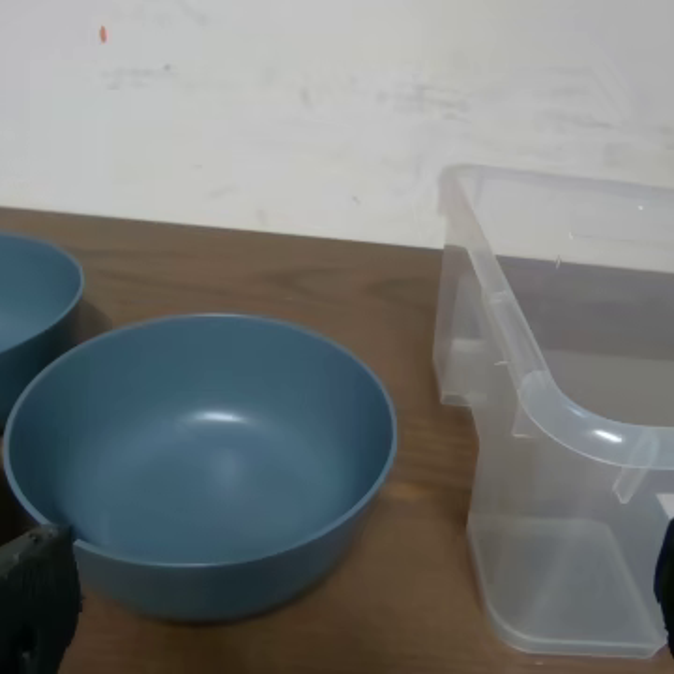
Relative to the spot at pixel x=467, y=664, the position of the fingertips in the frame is higher.
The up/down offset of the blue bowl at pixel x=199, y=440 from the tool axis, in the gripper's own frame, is 0.130 m down.
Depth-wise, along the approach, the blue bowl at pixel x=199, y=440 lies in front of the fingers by 0.211 m.
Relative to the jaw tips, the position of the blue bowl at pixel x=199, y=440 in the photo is higher.
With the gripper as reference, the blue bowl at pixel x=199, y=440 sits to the left.
